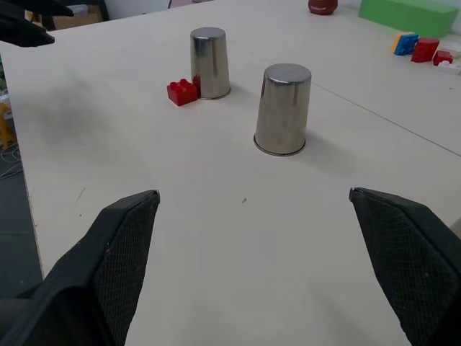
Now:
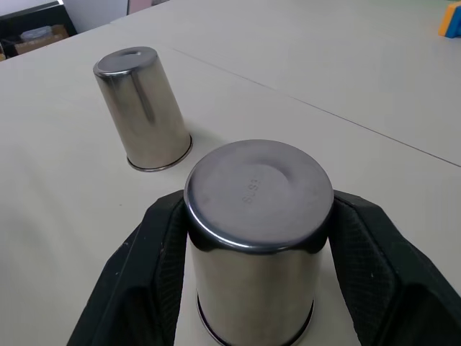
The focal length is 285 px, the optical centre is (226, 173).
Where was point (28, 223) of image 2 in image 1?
[127, 110]
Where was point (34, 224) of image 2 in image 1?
[131, 111]
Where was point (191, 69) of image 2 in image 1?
hidden
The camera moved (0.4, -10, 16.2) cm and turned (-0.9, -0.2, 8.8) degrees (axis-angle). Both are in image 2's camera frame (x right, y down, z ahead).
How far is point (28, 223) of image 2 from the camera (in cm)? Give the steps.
In image 1: (127, 110)
Lens distortion: small
With the camera's turn undone = (127, 110) rotated by (0.9, 0.2, -8.8) degrees = (119, 121)
Disparity in y = 121 - 223 = -102 px
Pixels from centre = 121 - 173 = -52 px
Depth = (focal length * move down - pixels from centre * move ahead) / disparity = (285 * (-10) - (-52) * 16.2) / (-102) = (-2850 - (-842.4)) / (-102) = -2007.6 / (-102) = 19.7 cm
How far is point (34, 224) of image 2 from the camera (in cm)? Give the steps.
In image 1: (131, 111)
Lens distortion: small
With the camera's turn undone = (131, 111) rotated by (0.9, 0.2, -8.8) degrees = (123, 122)
Disparity in y = 122 - 224 = -102 px
Pixels from centre = 122 - 173 = -51 px
Depth = (focal length * move down - pixels from centre * move ahead) / disparity = (285 * (-10) - (-51) * 16.2) / (-102) = (-2850 - (-826.2)) / (-102) = -2023.8 / (-102) = 19.8 cm
